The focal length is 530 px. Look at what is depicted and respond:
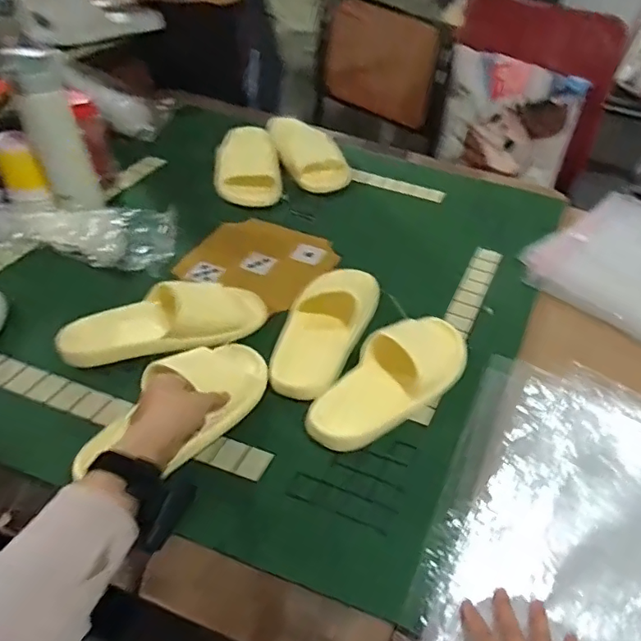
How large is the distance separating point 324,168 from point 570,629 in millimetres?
828

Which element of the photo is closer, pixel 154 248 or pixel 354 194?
pixel 154 248

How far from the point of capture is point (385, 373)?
0.643 metres

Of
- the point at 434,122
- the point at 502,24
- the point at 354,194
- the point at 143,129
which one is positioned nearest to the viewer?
the point at 354,194

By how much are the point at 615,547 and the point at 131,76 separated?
122.5cm

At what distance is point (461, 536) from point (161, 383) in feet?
1.128

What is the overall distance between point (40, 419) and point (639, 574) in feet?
2.501

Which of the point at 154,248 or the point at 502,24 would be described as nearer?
the point at 154,248

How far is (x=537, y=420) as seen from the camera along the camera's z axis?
0.556 meters

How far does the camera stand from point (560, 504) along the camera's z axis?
528 mm

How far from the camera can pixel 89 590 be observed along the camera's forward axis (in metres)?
0.400

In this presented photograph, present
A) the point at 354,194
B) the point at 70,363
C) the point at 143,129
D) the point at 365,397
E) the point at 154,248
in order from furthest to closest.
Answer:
the point at 143,129
the point at 354,194
the point at 154,248
the point at 70,363
the point at 365,397

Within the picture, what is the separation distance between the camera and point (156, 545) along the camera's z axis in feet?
1.630

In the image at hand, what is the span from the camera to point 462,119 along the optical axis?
142.9cm

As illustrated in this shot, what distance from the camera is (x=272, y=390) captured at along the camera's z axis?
2.182ft

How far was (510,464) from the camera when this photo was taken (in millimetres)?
543

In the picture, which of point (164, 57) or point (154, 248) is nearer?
point (154, 248)

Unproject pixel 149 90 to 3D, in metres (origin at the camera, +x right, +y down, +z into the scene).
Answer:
(-0.330, -0.458, 1.281)

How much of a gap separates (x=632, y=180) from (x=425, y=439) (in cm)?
193.9

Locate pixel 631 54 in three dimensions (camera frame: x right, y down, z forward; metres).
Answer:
(1.129, -0.944, 1.896)

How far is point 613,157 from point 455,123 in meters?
0.999

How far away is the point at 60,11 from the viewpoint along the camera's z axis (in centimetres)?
125.3

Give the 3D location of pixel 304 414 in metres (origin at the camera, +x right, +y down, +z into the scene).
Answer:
(-0.015, 0.117, 0.637)
